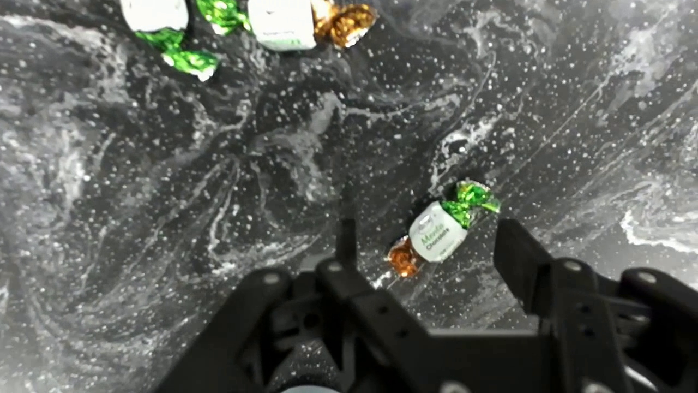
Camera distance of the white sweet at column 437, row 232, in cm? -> 16.8 cm
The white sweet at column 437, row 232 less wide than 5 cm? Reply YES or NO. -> YES
